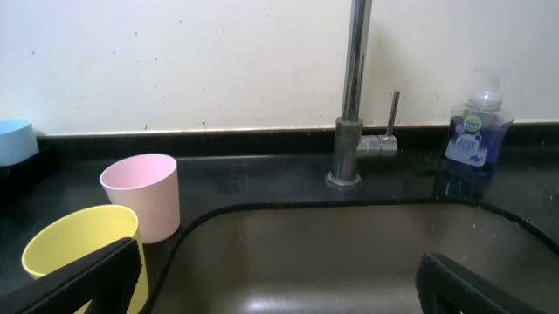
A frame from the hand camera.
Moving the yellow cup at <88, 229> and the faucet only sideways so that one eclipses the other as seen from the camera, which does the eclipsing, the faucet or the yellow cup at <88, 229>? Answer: The yellow cup
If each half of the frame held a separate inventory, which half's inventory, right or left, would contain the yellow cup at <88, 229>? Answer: Left
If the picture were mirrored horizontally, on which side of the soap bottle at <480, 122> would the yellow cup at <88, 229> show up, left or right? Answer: Right
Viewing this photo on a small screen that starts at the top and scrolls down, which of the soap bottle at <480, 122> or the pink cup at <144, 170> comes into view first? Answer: The soap bottle
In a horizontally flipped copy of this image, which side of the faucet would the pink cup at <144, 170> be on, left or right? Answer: Right
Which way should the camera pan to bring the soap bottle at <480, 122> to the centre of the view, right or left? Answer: Right
